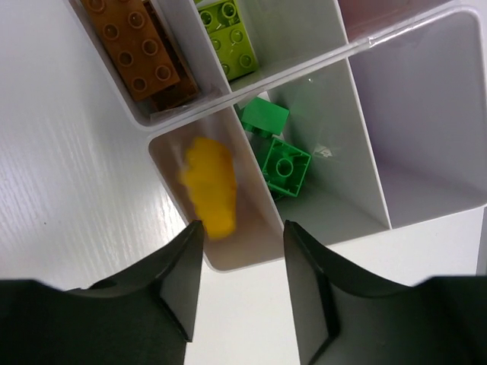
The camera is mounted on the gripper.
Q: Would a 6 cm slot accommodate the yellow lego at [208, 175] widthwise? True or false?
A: True
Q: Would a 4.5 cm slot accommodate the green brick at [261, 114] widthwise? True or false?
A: True
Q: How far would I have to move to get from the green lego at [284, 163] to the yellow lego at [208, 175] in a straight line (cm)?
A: 6.6 cm
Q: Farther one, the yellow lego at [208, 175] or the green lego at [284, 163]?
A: The green lego
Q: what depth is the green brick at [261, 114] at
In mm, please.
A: 204 mm
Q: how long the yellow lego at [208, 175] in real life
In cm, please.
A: 6.0 cm
